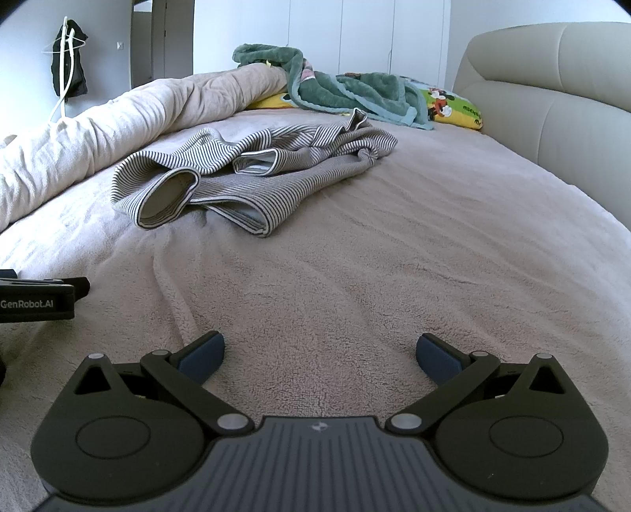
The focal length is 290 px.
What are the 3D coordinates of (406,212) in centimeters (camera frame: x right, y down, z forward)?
(10.7, -7.4, 36.0)

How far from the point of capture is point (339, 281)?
0.810 ft

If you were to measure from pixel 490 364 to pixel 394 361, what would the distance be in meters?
0.105

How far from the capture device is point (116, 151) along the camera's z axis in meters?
0.569

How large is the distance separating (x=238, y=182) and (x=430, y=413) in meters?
0.405

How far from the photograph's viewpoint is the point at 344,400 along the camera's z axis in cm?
15.8

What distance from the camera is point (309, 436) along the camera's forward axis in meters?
0.054

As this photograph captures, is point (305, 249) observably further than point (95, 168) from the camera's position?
No

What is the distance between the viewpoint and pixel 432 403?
6.4 cm

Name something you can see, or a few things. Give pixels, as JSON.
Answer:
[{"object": "hanger", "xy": [69, 58]}]

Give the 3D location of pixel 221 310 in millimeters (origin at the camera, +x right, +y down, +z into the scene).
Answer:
(-76, 31, 213)

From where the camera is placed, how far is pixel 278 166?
42.8 centimetres

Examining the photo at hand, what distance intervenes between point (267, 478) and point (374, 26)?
10.497 feet

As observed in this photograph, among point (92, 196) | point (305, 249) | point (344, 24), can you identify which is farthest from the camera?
point (344, 24)

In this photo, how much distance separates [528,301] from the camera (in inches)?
8.85

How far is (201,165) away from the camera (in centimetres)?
45.1

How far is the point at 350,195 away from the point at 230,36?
306.2 cm

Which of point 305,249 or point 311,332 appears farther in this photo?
point 305,249
